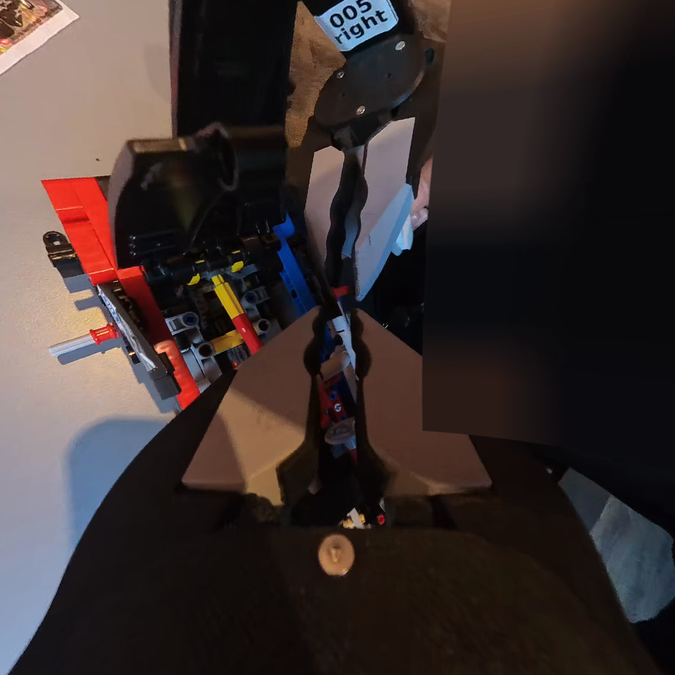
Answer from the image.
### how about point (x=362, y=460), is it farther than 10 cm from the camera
No

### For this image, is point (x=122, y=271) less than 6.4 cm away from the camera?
No

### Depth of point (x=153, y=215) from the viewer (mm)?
87

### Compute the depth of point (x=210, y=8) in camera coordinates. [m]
0.100

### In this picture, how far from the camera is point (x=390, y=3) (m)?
0.165

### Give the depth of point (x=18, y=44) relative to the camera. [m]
0.147

